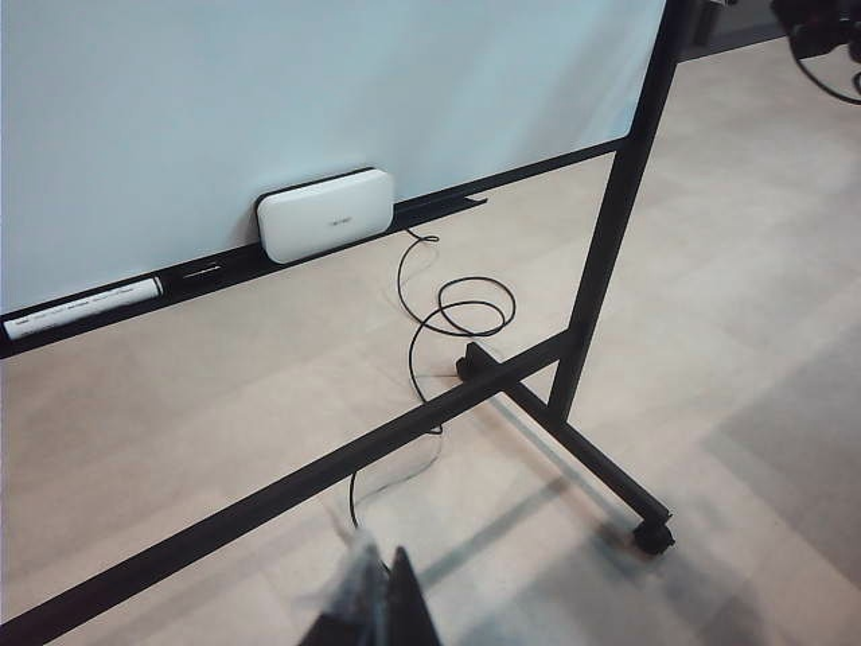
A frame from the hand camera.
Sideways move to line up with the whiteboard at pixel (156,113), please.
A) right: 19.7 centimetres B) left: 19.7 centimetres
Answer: B
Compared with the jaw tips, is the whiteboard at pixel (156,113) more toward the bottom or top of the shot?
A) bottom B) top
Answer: B
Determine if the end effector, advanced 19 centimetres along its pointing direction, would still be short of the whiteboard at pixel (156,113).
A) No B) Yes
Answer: B
